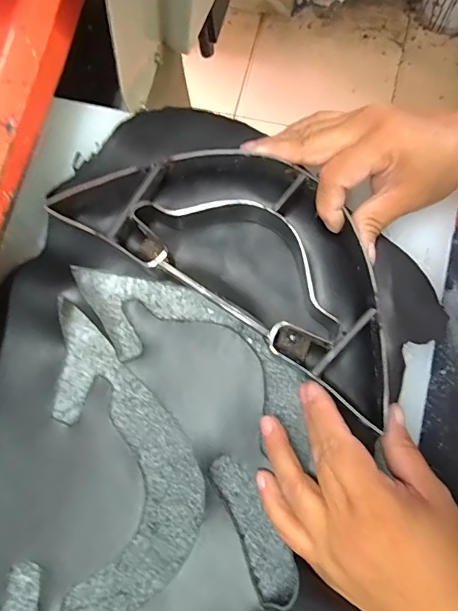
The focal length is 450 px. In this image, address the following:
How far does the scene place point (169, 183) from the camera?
0.337 m

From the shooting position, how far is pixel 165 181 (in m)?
0.336

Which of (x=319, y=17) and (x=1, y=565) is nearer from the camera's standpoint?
(x=1, y=565)

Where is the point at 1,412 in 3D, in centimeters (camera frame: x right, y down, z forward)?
(-15.8, 7.4, 31.5)

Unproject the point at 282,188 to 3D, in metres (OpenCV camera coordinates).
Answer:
(0.041, -0.089, 0.341)

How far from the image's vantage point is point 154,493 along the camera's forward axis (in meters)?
0.304

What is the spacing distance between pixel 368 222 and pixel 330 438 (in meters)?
0.145

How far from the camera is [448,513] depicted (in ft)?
0.834

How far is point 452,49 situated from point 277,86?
24.15 inches

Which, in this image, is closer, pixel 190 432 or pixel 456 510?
pixel 456 510

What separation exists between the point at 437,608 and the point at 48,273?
1.020 feet

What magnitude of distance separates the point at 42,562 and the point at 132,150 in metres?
0.300

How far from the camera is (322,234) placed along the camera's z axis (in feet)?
1.064

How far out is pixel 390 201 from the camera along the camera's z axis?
0.298m

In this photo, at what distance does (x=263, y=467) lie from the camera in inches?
11.95

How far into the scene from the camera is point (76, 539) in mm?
301

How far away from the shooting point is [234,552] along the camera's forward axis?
0.292 m

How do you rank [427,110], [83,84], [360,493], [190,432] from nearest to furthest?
[360,493] → [190,432] → [83,84] → [427,110]

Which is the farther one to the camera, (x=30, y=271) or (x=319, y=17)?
(x=319, y=17)

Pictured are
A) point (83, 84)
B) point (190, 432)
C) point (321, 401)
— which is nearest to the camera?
point (321, 401)

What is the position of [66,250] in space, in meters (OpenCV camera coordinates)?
(-0.125, -0.042, 0.346)

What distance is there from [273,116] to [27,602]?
5.036ft

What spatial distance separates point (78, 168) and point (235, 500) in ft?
0.891
